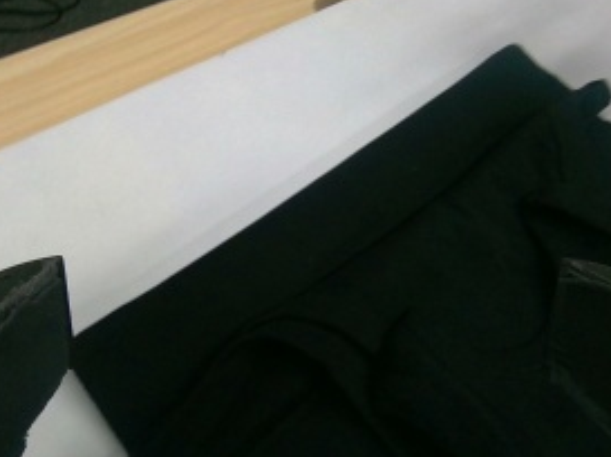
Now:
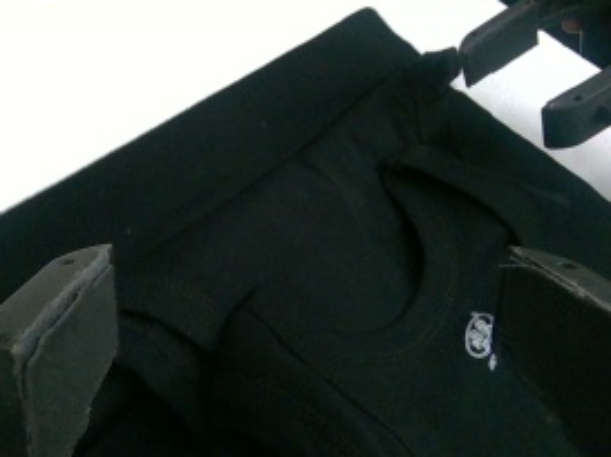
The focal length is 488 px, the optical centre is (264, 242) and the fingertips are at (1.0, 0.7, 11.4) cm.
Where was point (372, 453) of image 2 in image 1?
[503, 446]
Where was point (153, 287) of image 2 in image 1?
[331, 304]
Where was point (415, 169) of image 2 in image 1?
[552, 206]
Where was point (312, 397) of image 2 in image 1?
[455, 397]
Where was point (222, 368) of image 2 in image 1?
[384, 369]
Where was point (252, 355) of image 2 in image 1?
[407, 361]
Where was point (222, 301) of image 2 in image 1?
[384, 317]
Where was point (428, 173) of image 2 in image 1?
[565, 211]
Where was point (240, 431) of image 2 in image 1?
[398, 416]
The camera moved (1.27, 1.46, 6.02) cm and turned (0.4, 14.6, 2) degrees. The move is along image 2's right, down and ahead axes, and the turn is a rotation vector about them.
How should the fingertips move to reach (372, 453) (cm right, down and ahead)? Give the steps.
Match in image 1: (503, 446)
Lens distortion: small
With the camera's turn undone = (503, 446) rotated by (-0.4, -14.6, -2) degrees = (370, 427)
Parallax in y = 427 - 453 = -26 px
Pixels from centre = 427 - 242 = 185 px
Depth = (focal length · move down - pixels from centre · move ahead) / parallax = (488 · 1.46 - 185 · 6.02) / (-26) = (712.48 - 1113.7) / (-26) = -401.22 / (-26) = 15.4 cm
Right of the camera = (x - centre x) · depth / focal length = (372 - 264) · 15.4 / 488 = 3.4 cm
Down from the camera = (y - centre y) · depth / focal length = (453 - 242) · 15.4 / 488 = 6.7 cm
Offset = (right, down, depth) - fingertips = (3.4, 6.7, 15.4) - (1.0, 0.7, 11.4) = (2.4, 6.0, 4.0) cm
If I closed now, would that point be between the fingertips? no
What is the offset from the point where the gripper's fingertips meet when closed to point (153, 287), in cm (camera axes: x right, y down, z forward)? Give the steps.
Match in image 1: (331, 304)
Lens distortion: small
With the camera's turn undone = (331, 304) rotated by (-0.4, -14.6, -2) degrees = (208, 307)
Parallax in x = 208 - 153 = 55 px
Pixels from centre = 208 - 264 = -56 px
Depth = (focal length · move right - pixels from centre · move ahead) / parallax = (488 · 1.27 - (-56) · 6.02) / 55 = (619.76 - (-337.12)) / 55 = 956.88 / 55 = 17.4 cm
Right of the camera = (x - centre x) · depth / focal length = (153 - 264) · 17.4 / 488 = -4.0 cm
Down from the camera = (y - centre y) · depth / focal length = (287 - 242) · 17.4 / 488 = 1.6 cm
Offset = (right, down, depth) - fingertips = (-4.0, 1.6, 17.4) - (1.0, 0.7, 11.4) = (-5.0, 0.9, 6.0) cm
If I closed now, would that point be between the fingertips? no
